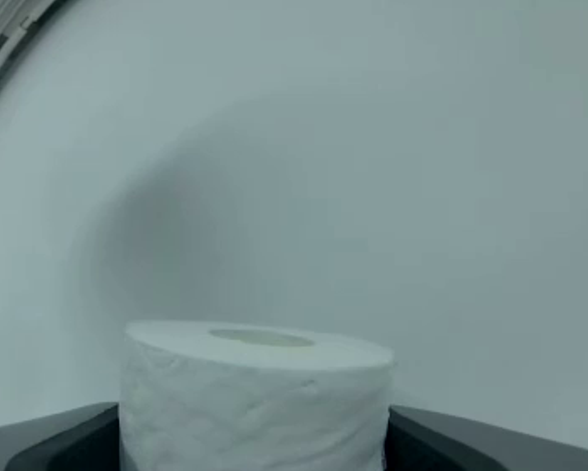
> Give the 3D distance separating point (404, 327) and point (192, 133). Tell me briefly.
They're about 0.252 m apart.
> What distance separates point (355, 110) from point (194, 137)? Tell me briefly.
approx 0.151 m
> Is the camera more than 0.09 m away from point (325, 93)?
Yep.
> Depth-wise, point (273, 318) or point (194, 137): which comes first? Tell me briefly.
Point (273, 318), by the look of it.
